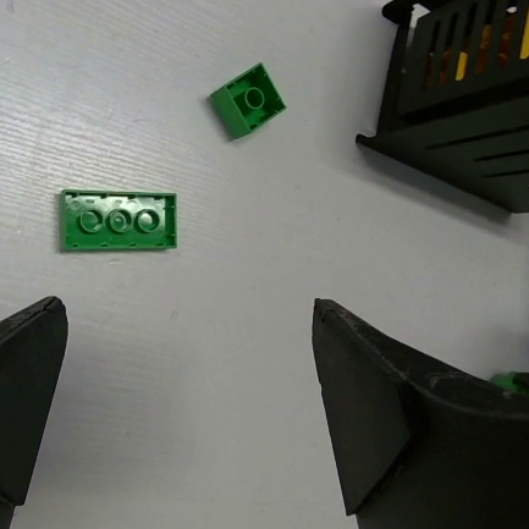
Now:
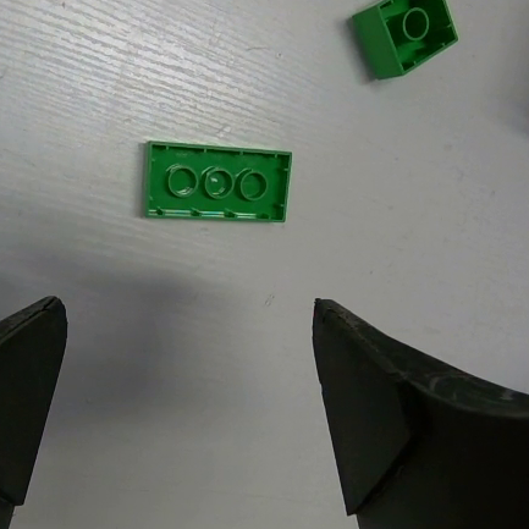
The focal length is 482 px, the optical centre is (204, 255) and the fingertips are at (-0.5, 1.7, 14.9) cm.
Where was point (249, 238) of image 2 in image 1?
[150, 265]
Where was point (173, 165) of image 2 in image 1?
[84, 208]
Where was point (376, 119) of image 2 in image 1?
[239, 168]
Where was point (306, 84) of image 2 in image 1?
[182, 145]
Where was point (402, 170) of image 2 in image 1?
[264, 205]
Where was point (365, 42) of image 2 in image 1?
[222, 112]
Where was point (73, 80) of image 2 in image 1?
out of view
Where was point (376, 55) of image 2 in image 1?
[231, 121]
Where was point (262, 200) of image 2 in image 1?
[157, 232]
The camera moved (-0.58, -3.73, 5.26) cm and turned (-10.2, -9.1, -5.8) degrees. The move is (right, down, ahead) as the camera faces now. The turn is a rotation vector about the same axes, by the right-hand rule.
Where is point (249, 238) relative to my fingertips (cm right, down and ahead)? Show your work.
Same point in image 1: (150, 265)
Lens distortion: small
With the camera's turn undone = (150, 265) rotated by (10.2, 9.1, 5.8) degrees = (230, 177)
Shift in y = 177 − 238 = -61 px
Pixels from centre = 177 − 255 = -78 px
Depth = (focal length × move down − pixels from centre × move ahead) / shift = (482 × (-3.73) − (-78) × 5.26) / (-61) = (-1797.86 − (-410.28)) / (-61) = -1387.58 / (-61) = 22.7 cm
Right of the camera = (x − centre x) × depth / focal length = (249 − 204) × 22.7 / 482 = 2.1 cm
Down from the camera = (y − centre y) × depth / focal length = (238 − 255) × 22.7 / 482 = -0.8 cm
From the fingertips = (right, down, depth) − fingertips = (2.1, -0.8, 22.7) − (-0.5, 1.7, 14.9) = (2.6, -2.5, 7.8) cm
Between the fingers? no
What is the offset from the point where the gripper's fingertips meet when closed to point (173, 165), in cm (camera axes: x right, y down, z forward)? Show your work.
Same point in image 1: (84, 208)
Lens distortion: small
With the camera's turn undone = (84, 208) rotated by (10.2, 9.1, 5.8) degrees = (170, 113)
Shift in y = 113 − 165 = -52 px
Pixels from centre = 113 − 255 = -142 px
Depth = (focal length × move down − pixels from centre × move ahead) / shift = (482 × (-3.73) − (-142) × 5.26) / (-52) = (-1797.86 − (-746.92)) / (-52) = -1050.94 / (-52) = 20.2 cm
Right of the camera = (x − centre x) × depth / focal length = (173 − 204) × 20.2 / 482 = -1.3 cm
Down from the camera = (y − centre y) × depth / focal length = (165 − 255) × 20.2 / 482 = -3.8 cm
From the fingertips = (right, down, depth) − fingertips = (-1.3, -3.8, 20.2) − (-0.5, 1.7, 14.9) = (-0.8, -5.5, 5.3) cm
Between the fingers? no
